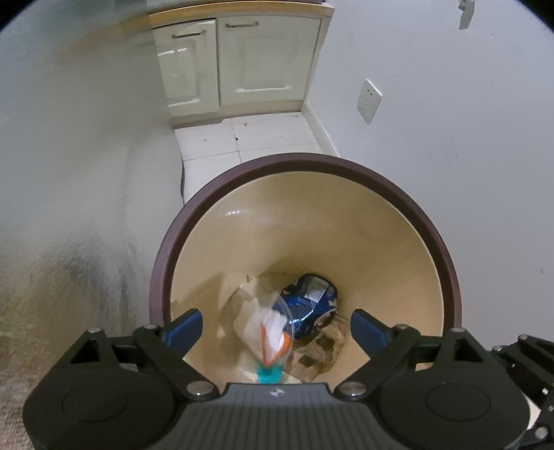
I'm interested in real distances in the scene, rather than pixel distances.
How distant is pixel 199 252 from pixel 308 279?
225 millimetres

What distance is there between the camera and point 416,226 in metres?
0.215

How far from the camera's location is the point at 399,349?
78 mm

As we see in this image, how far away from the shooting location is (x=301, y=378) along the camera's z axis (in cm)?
36.6

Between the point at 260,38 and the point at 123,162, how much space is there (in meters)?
0.660

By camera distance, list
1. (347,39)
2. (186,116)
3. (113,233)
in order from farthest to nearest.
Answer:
(186,116), (347,39), (113,233)

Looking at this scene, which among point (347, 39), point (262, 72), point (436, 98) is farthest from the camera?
point (262, 72)

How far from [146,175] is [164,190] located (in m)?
0.120

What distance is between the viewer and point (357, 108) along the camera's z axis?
0.643 m

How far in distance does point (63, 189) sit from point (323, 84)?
891mm

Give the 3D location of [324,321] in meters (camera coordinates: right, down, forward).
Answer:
(0.073, 0.105, 0.380)

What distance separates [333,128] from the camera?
806mm

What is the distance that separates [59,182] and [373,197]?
30.0 cm

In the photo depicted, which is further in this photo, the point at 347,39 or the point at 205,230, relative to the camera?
the point at 347,39

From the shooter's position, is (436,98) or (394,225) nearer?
(394,225)

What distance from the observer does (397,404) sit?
0.047 metres

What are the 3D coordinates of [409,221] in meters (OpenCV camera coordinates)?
(0.124, -0.029, 0.219)

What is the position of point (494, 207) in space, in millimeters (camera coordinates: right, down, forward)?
(367, -75, 315)

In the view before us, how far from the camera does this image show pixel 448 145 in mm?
383

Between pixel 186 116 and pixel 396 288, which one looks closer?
pixel 396 288

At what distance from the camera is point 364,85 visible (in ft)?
1.872

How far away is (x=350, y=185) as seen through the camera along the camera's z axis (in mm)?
231

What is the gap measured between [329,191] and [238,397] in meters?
0.219
